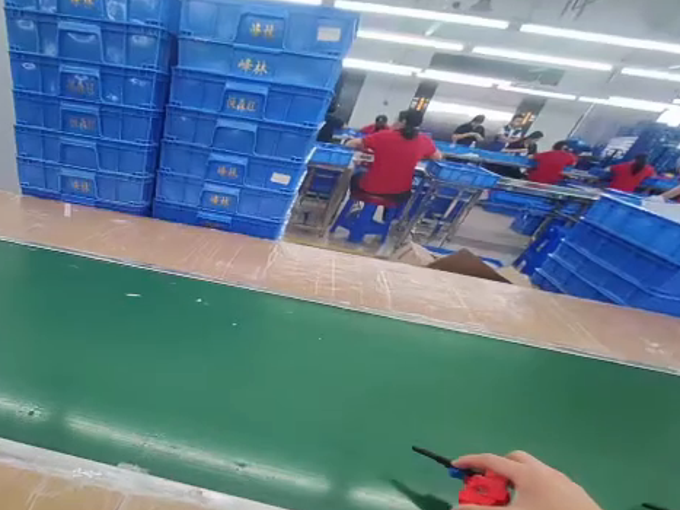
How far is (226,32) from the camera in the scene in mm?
1195

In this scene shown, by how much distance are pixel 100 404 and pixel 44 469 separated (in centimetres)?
105.9

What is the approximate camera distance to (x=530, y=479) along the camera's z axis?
0.440 meters

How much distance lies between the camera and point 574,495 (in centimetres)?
42.7

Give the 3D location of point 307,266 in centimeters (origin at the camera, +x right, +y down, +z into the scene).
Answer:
(-8.4, 3.8, 115.9)

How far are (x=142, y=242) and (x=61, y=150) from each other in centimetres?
50.2

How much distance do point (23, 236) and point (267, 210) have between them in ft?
2.284

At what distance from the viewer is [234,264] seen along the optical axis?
1.050 metres

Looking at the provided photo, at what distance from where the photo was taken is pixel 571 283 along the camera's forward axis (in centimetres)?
194.8

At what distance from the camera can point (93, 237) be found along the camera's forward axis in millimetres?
1039

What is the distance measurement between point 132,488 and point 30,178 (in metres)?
1.301

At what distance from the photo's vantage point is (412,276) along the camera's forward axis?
51.34 inches

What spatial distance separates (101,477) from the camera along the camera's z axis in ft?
1.232

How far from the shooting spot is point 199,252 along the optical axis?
1.075 meters

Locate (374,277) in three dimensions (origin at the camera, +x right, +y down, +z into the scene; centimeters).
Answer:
(7.7, 7.9, 121.4)

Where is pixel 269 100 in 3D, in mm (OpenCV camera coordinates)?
(-194, -508, 1270)
